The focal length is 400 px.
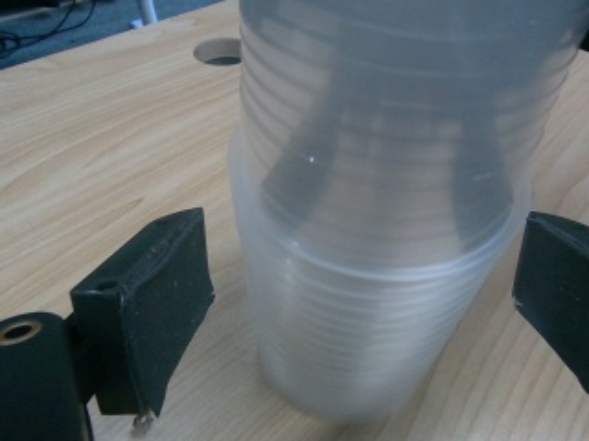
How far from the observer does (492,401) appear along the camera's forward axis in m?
0.150

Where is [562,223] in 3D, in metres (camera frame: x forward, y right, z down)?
(0.088, 0.062, 0.001)

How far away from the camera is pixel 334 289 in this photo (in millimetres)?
85

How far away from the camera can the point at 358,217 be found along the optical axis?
74mm

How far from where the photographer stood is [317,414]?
0.146 metres

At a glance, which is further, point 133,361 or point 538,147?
point 538,147

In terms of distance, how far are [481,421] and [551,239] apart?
95 millimetres

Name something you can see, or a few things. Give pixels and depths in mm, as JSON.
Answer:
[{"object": "bottom cup", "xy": [369, 331], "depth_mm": 94}]

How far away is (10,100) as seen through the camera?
11.30 inches

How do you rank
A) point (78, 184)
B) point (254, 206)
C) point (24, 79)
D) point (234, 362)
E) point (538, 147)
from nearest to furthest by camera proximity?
point (254, 206), point (234, 362), point (78, 184), point (538, 147), point (24, 79)

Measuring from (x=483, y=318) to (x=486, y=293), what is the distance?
0.57 inches

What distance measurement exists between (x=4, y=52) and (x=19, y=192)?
5.641 feet

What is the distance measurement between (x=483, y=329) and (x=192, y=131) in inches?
8.13

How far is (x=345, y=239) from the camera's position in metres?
0.077

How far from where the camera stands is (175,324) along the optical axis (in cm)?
8.1

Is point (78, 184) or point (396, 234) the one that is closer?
point (396, 234)

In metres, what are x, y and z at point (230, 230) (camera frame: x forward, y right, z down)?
(0.209, -0.032, 0.005)

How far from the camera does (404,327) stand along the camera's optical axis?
0.306 ft
